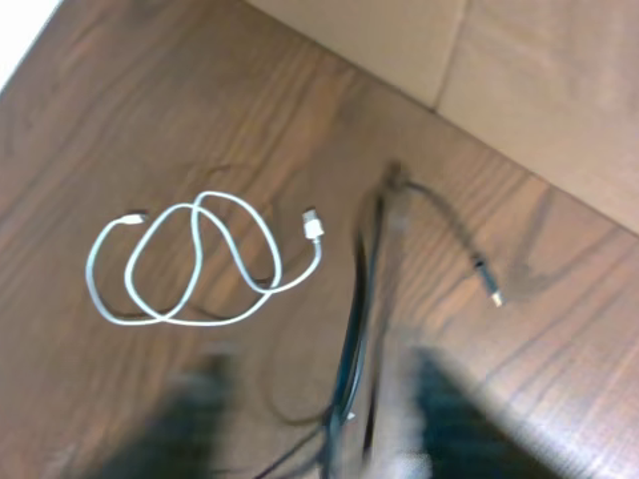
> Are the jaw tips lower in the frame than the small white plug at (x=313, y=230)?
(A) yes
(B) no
A
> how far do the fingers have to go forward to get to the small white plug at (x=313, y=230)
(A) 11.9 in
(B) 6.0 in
A
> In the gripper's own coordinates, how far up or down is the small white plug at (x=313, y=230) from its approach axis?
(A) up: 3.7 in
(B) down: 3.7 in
B
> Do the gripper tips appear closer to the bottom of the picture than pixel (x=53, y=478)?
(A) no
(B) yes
A
